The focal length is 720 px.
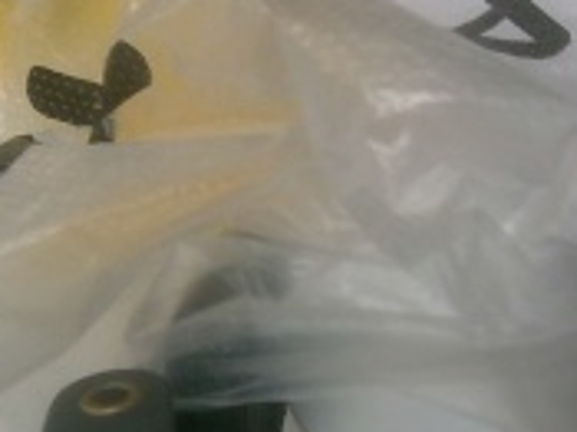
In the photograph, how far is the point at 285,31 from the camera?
17.4 centimetres

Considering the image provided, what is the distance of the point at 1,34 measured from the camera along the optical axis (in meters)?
0.187

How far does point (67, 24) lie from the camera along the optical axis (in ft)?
0.608

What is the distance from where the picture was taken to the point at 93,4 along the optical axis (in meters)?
0.187

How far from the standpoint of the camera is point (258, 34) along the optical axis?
17.4cm

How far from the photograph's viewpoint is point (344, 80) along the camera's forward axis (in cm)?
16.8

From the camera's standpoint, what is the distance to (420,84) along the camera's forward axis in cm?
16.6

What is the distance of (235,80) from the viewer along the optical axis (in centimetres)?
16.9

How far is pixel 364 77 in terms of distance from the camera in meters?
0.168

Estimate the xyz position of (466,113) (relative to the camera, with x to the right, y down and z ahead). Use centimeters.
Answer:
(4.1, -2.3, 16.2)
